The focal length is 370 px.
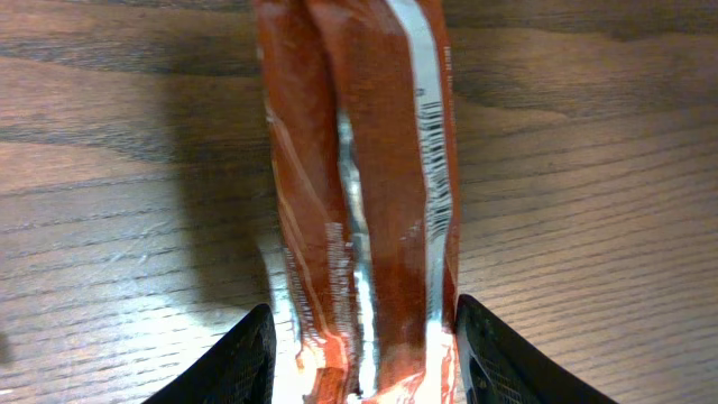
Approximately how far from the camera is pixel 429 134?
0.072 m

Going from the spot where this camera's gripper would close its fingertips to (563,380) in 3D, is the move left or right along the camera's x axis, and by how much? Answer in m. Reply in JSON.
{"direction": "right", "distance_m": 0.032}

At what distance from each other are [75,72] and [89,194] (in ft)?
0.091

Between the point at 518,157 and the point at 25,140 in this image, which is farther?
the point at 518,157

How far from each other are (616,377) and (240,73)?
0.167m

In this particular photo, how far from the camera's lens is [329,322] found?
8.1 centimetres

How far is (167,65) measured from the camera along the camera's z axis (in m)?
0.082

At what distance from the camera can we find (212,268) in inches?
3.79

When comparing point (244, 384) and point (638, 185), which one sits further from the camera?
point (638, 185)

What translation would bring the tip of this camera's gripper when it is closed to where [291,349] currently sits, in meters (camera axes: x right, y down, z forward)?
(-0.019, 0.009, 0.013)

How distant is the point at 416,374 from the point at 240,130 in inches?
2.88

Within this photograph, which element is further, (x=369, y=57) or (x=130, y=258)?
(x=130, y=258)

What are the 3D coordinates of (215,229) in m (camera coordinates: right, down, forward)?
(-0.036, 0.008, 0.094)

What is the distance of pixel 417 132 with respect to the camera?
7.1 centimetres

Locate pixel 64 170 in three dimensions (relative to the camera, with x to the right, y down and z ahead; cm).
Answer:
(-6.7, -0.7, 8.3)

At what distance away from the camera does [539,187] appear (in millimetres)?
108

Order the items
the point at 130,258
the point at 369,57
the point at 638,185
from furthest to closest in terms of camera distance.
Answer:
1. the point at 638,185
2. the point at 130,258
3. the point at 369,57

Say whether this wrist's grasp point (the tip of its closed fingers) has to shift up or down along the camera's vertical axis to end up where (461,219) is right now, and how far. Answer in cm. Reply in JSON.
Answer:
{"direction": "up", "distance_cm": 2.9}

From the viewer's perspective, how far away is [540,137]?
0.341 ft

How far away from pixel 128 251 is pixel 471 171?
0.093 metres

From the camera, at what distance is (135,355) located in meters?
0.099

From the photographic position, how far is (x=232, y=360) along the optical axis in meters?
0.067

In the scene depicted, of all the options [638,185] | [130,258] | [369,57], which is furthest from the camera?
[638,185]

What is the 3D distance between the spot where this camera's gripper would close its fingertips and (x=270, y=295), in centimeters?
2.6

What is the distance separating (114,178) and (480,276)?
0.341 feet

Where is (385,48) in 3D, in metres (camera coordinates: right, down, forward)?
(0.005, -0.027, 0.066)

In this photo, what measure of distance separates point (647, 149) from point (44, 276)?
6.80 inches
